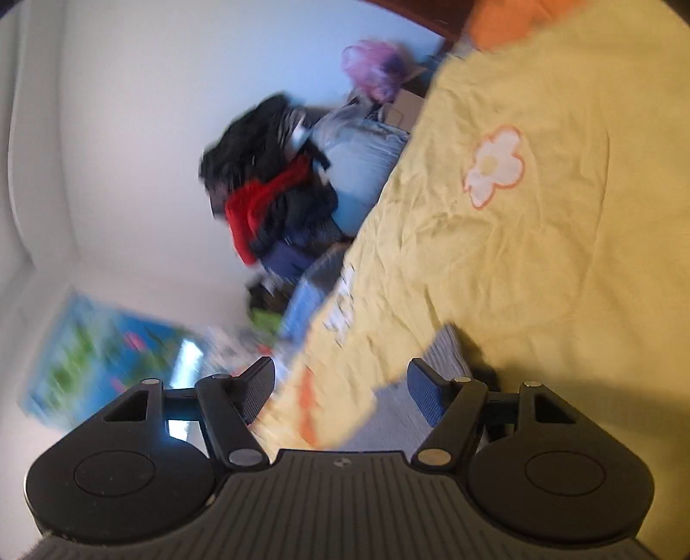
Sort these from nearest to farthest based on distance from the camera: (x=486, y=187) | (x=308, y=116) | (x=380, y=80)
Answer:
(x=486, y=187), (x=380, y=80), (x=308, y=116)

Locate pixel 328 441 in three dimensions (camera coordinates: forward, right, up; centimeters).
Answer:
(35.8, -1.5, -18.5)

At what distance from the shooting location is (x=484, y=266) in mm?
173

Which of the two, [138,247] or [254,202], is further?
[138,247]

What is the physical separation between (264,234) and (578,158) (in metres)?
1.472

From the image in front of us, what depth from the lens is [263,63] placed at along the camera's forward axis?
1.541m

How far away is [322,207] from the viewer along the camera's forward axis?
150.7cm

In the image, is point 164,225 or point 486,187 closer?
point 486,187

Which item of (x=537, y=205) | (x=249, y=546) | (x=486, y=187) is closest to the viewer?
(x=249, y=546)

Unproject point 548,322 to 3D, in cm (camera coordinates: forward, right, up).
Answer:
(12.1, 9.2, -1.5)

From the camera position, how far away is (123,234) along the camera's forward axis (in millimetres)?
2375

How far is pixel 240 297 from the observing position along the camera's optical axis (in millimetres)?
2939

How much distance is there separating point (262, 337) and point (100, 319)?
1528 mm

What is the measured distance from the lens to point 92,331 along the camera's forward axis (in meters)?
2.149

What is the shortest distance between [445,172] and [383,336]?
0.150 meters

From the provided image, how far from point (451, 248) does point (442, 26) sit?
75.38 inches

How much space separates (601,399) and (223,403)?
0.421 feet

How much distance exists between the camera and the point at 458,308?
0.623ft

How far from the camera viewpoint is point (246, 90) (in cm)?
166.0

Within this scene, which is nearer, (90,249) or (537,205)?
(537,205)

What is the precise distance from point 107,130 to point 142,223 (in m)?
0.878

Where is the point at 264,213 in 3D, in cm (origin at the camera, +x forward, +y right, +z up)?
(147.9, -36.7, 35.9)

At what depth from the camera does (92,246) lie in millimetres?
2438
